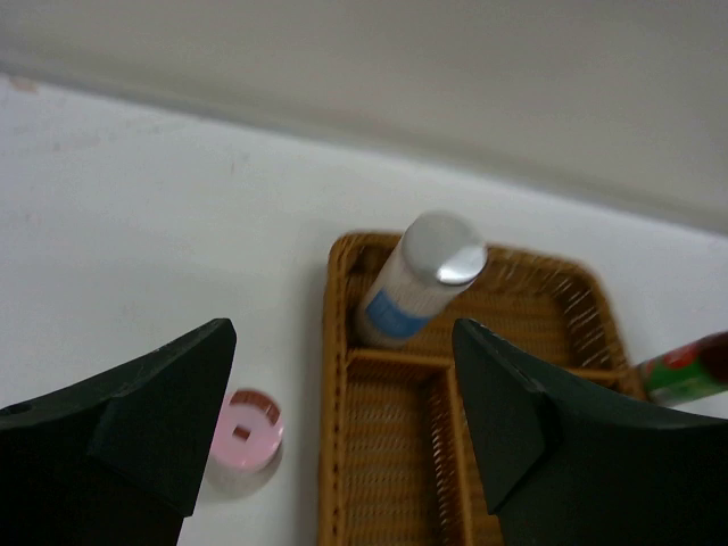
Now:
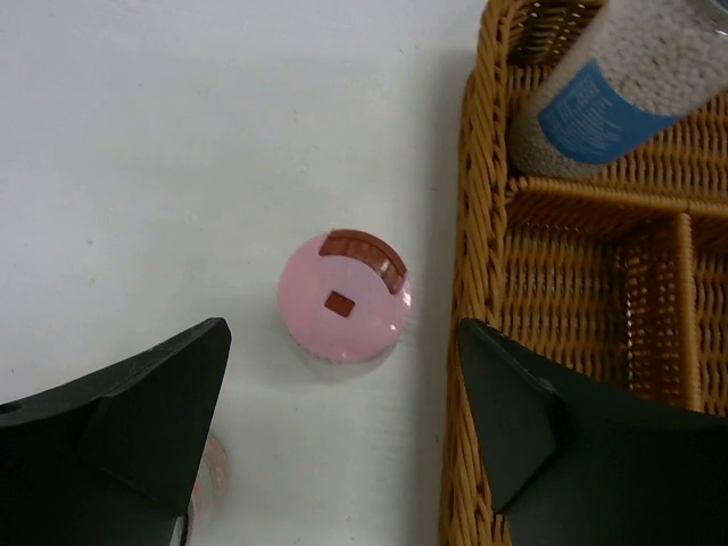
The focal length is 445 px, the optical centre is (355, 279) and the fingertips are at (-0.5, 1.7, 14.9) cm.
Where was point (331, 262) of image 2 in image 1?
[237, 407]
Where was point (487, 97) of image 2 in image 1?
[333, 301]
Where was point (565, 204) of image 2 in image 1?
[383, 364]
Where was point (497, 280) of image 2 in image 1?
[341, 416]
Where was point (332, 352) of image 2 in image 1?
[237, 462]
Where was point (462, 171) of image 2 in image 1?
[324, 343]
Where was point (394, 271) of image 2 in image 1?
[273, 411]
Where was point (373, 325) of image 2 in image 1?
[261, 445]
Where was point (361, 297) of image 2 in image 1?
[254, 428]
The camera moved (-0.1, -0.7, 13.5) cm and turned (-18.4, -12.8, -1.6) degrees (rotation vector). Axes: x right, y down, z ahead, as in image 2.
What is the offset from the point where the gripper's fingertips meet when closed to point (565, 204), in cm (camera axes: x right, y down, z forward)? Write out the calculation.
Same point in image 1: (383, 364)
Lens distortion: small
Corrected for the turn = (383, 364) rotated by (18.4, 12.8, 1.6) degrees = (486, 222)
Disparity in x = 486 − 565 = -79 px
Pixels from centre = 486 − 355 = 131 px
Depth = (focal length × move right − pixels from centre × move ahead) ÷ disparity = (445 × (-0.1) − 131 × 13.5) ÷ (-79) = (-44.5 − 1768.5) ÷ (-79) = -1813 ÷ (-79) = 22.9 cm
Right of the camera = (x − centre x) × depth ÷ focal length = (565 − 355) × 22.9 ÷ 445 = 10.8 cm
Down from the camera = (y − centre y) × depth ÷ focal length = (204 − 279) × 22.9 ÷ 445 = -3.9 cm
Offset = (right, down, depth) − fingertips = (10.8, -3.9, 22.9) − (-0.5, 1.7, 14.9) = (11.3, -5.6, 8.0) cm
Would closing now pinch that exact spot? no
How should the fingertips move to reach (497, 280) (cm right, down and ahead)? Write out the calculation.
Same point in image 1: (341, 416)
Lens distortion: small
Corrected for the turn = (341, 416) rotated by (18.4, 12.8, 1.6) degrees = (439, 270)
Disparity in x = 439 − 497 = -58 px
Pixels from centre = 439 − 355 = 84 px
Depth = (focal length × move right − pixels from centre × move ahead) ÷ disparity = (445 × (-0.1) − 84 × 13.5) ÷ (-58) = (-44.5 − 1134) ÷ (-58) = -1178.5 ÷ (-58) = 20.3 cm
Right of the camera = (x − centre x) × depth ÷ focal length = (497 − 355) × 20.3 ÷ 445 = 6.5 cm
Down from the camera = (y − centre y) × depth ÷ focal length = (280 − 279) × 20.3 ÷ 445 = 0.0 cm
Offset = (right, down, depth) − fingertips = (6.5, 0.0, 20.3) − (-0.5, 1.7, 14.9) = (7.0, -1.7, 5.4) cm
Would closing now pinch that exact spot? no
